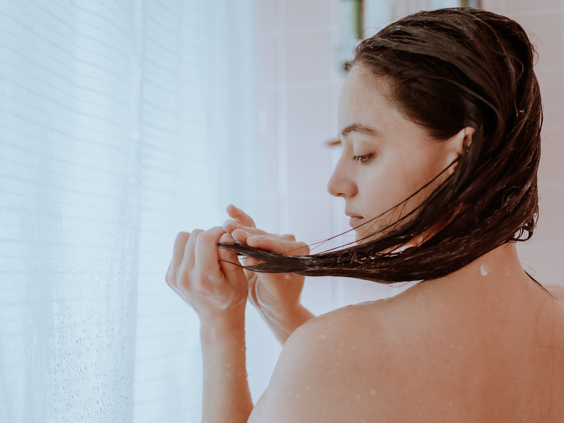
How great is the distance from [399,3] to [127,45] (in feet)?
2.89

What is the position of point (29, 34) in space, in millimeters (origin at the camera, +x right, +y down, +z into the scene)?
(-287, -202, 510)

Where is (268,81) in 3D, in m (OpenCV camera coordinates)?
(-0.05, -0.43, 1.46)

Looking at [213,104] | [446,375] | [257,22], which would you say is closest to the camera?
[446,375]

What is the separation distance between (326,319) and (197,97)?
72 centimetres

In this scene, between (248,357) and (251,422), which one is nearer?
(251,422)

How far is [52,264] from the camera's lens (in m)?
0.54

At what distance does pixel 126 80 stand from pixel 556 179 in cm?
117

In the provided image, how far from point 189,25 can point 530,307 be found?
88cm

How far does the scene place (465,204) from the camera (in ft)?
1.66

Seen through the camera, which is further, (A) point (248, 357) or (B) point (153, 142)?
(A) point (248, 357)

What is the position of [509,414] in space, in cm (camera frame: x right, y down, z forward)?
(26, 23, 50)

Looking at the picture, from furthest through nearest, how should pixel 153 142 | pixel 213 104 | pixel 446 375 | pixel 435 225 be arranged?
pixel 213 104 > pixel 153 142 > pixel 435 225 > pixel 446 375

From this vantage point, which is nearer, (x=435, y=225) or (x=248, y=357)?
(x=435, y=225)

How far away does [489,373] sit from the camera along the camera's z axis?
0.48m

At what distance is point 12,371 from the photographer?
0.49m

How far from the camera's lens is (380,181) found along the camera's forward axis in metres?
0.53

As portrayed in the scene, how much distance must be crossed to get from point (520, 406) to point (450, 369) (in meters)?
0.13

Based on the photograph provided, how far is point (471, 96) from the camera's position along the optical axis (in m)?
0.48

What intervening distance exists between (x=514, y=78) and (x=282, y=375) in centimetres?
42

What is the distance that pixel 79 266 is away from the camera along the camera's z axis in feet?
1.95

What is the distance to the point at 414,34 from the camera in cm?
52

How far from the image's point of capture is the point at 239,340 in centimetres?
64
